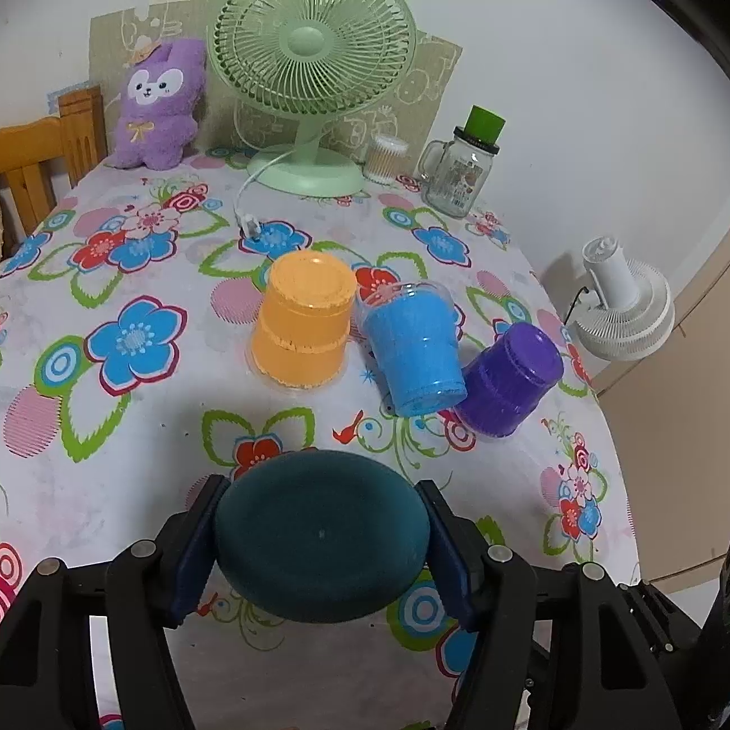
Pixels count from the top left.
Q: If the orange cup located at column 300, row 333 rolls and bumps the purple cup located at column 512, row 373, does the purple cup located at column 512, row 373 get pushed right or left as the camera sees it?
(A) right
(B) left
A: A
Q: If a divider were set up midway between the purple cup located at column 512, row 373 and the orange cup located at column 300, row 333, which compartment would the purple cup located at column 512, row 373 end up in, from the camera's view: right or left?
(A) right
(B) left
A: A
